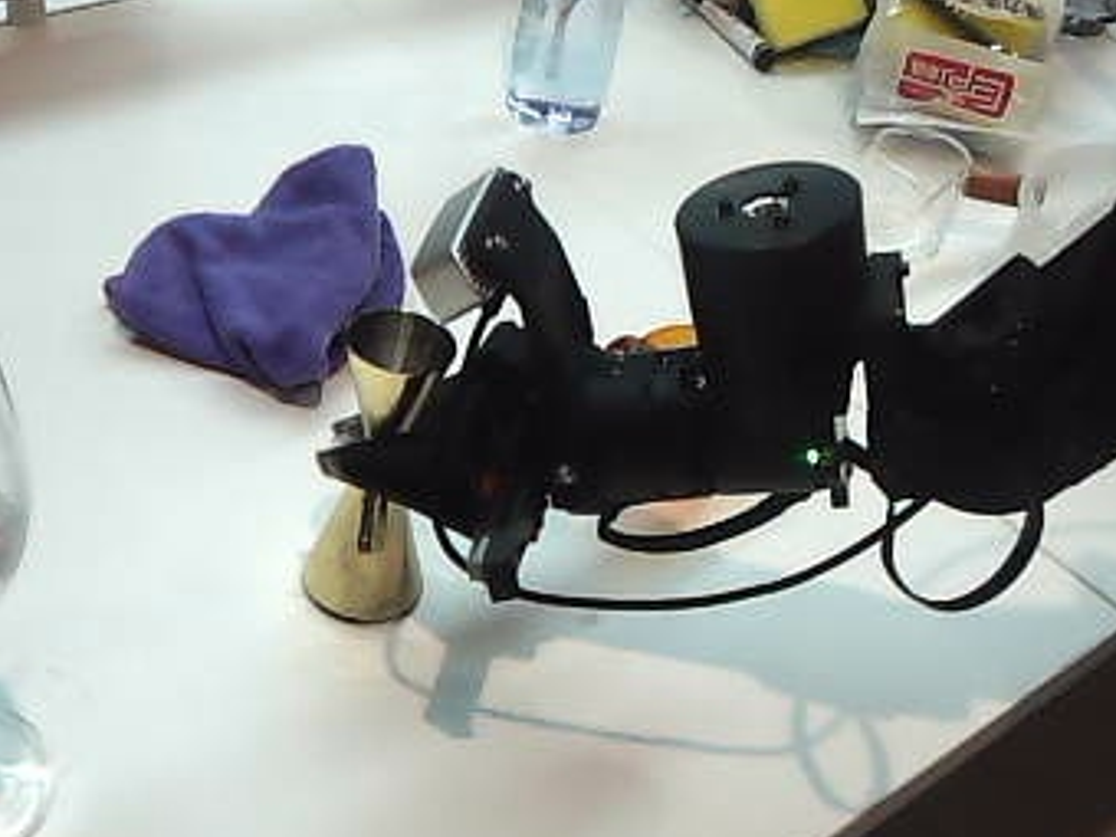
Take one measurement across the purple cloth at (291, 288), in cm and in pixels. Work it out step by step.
Actual span: about 13.0 cm
Opposite edges: (164, 346), (394, 242)
Span in pixels = sqrt((394 - 164)^2 + (346 - 242)^2) = 252 px
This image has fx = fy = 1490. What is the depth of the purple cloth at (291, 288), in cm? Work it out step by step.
Depth = focal length * actual span / span in pixels = 1490 * 13.0 / 252 = 76.9 cm
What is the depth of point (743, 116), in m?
0.984
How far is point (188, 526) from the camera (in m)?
0.658
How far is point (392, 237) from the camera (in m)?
0.785
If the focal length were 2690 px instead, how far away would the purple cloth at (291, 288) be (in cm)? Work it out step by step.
Depth = focal length * actual span / span in pixels = 2690 * 13.0 / 252 = 138.8 cm
